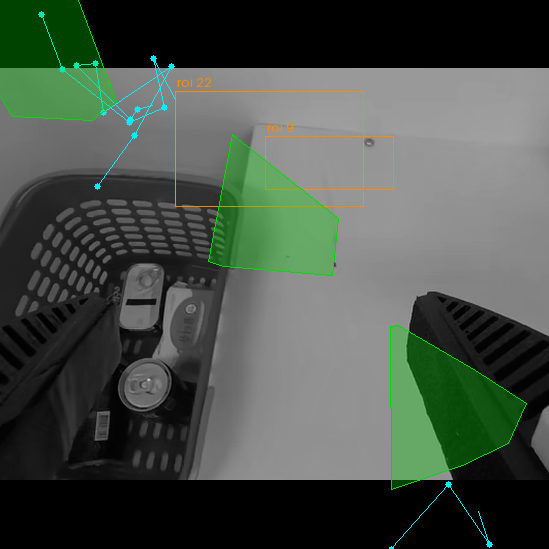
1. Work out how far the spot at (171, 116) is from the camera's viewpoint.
60.2 centimeters.
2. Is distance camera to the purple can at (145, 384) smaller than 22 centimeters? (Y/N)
N.
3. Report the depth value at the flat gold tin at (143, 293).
58.2 centimeters.
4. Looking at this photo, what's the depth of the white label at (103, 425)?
48.7 centimeters.
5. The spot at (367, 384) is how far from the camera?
43.1 centimeters.
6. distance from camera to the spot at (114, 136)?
65.3 centimeters.
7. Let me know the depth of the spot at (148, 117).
60.9 centimeters.
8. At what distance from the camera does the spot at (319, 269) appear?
49.1 centimeters.
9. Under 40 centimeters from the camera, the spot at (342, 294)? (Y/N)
N.
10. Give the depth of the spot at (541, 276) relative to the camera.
47.8 centimeters.
